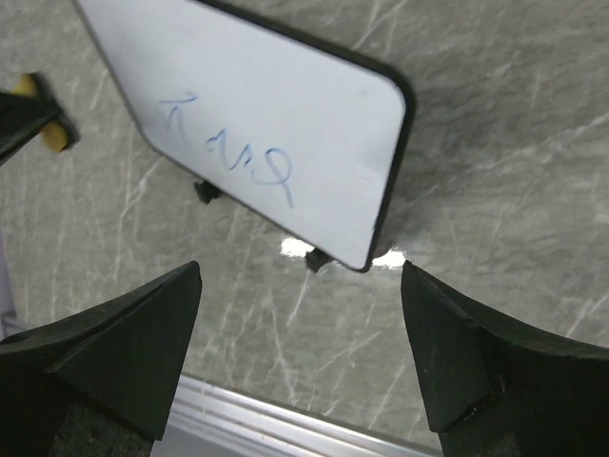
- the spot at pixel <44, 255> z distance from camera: 62.5 cm
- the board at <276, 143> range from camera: 27.4 cm
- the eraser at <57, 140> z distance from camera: 36.4 cm
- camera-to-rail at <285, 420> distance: 45.3 cm
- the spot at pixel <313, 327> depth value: 40.9 cm
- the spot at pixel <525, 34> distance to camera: 27.6 cm
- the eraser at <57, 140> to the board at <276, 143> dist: 24.4 cm
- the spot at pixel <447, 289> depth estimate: 11.1 cm
